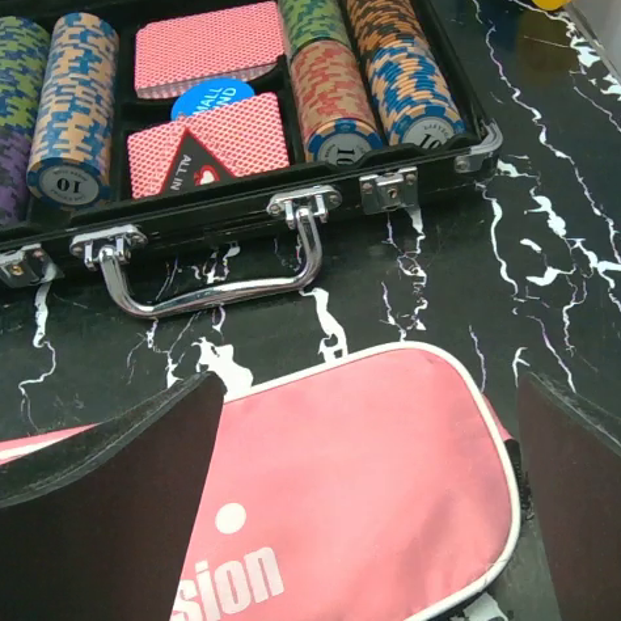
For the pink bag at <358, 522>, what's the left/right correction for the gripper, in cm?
0.3cm to the left
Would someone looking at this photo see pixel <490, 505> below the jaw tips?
yes
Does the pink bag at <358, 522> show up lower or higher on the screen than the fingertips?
lower
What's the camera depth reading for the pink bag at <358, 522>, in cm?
18.7cm
